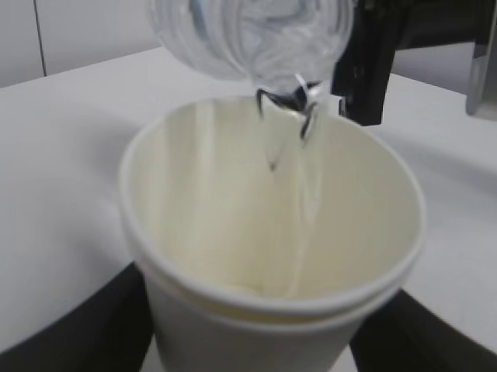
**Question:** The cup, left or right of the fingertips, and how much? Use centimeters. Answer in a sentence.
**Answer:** The side offset from the fingertips to the cup works out to 0.8 centimetres left.

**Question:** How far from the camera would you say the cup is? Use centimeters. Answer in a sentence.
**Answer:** The estimated depth of the cup from the camera is 6.8 centimetres.

